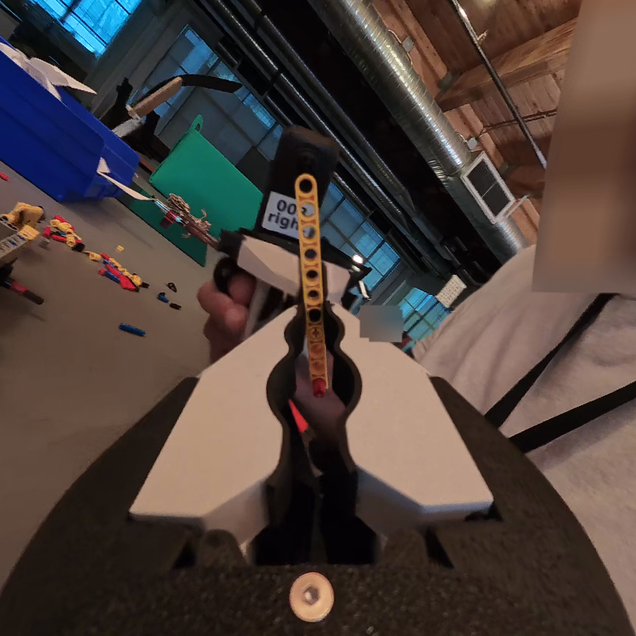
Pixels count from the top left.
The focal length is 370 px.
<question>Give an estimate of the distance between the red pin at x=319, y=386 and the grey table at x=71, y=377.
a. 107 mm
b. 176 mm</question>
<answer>b. 176 mm</answer>
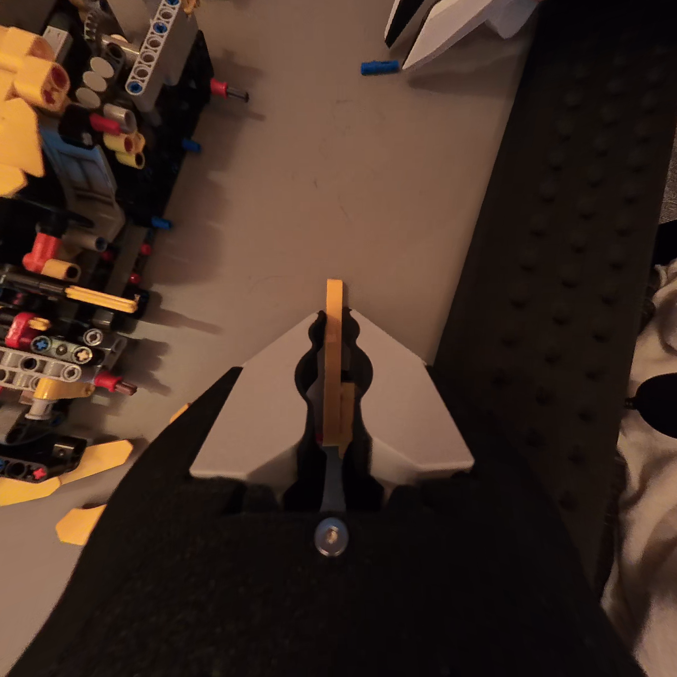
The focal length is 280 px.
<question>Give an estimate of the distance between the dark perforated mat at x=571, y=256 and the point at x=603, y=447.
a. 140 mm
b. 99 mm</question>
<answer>b. 99 mm</answer>
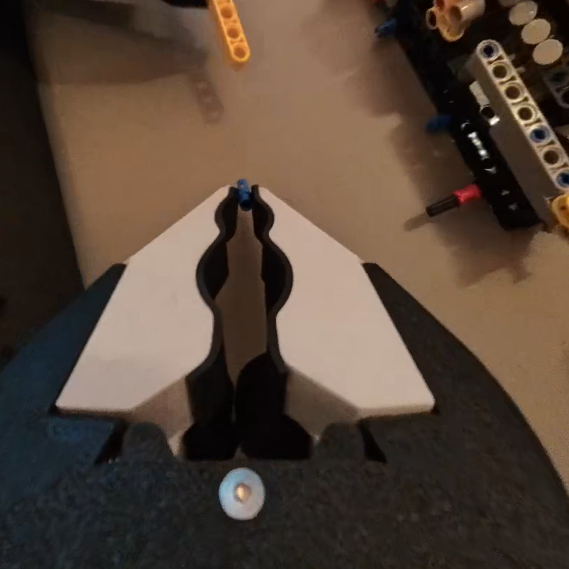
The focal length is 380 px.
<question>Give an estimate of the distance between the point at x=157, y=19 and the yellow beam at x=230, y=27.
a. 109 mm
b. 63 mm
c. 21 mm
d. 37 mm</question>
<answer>b. 63 mm</answer>
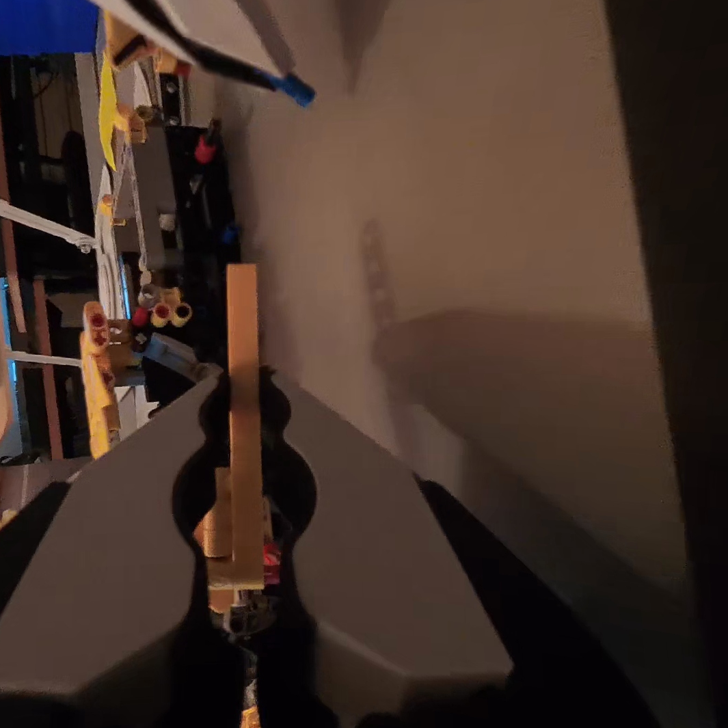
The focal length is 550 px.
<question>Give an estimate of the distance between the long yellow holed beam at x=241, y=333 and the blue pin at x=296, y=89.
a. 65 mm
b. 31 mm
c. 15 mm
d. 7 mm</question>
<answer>a. 65 mm</answer>
